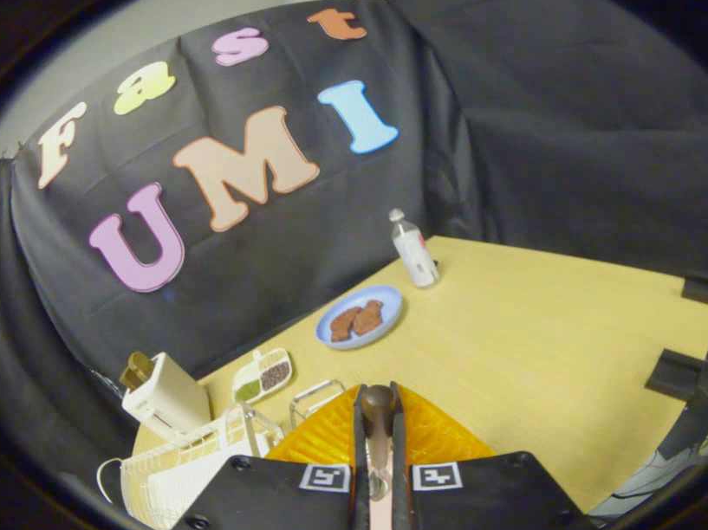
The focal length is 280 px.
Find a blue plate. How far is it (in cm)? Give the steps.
Position in the image: (380, 292)
Opposite edges: (319, 339), (402, 297)
Apparent size = sqrt((402 - 319)**2 + (339 - 297)**2) = 93 px
Actual size ~ 21.2 cm
Distance from the camera = focal length * actual size / apparent size = 280 * 21.2 / 93 = 63.8 cm
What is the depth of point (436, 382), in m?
0.38
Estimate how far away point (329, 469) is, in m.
0.06
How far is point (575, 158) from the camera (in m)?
0.66
